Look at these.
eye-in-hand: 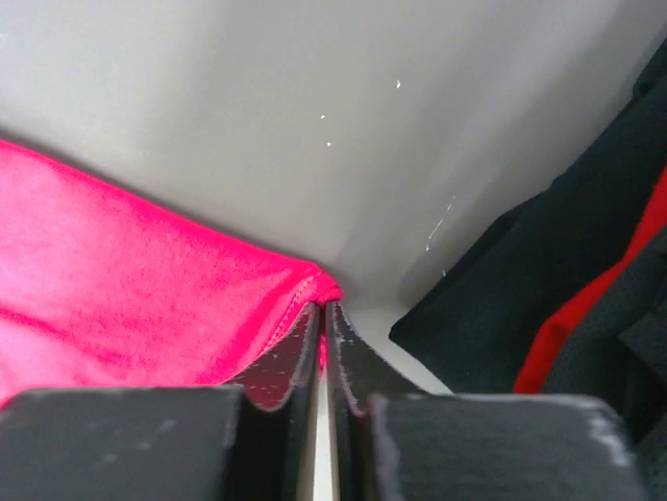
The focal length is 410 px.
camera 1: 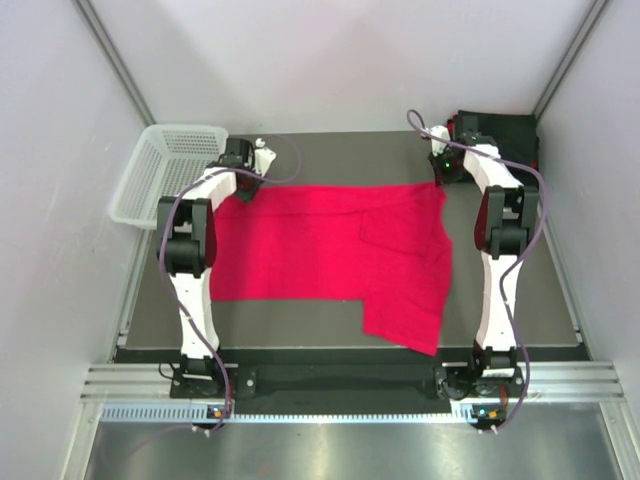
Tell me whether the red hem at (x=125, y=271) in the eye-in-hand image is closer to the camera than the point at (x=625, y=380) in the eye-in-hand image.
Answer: no
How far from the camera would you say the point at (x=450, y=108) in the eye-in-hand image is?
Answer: 13.2cm
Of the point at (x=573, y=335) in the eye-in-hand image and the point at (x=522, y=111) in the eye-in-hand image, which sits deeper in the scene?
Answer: the point at (x=522, y=111) in the eye-in-hand image
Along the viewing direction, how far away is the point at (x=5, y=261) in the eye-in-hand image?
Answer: 14.4cm
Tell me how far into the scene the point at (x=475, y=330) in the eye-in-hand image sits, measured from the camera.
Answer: 13.0cm
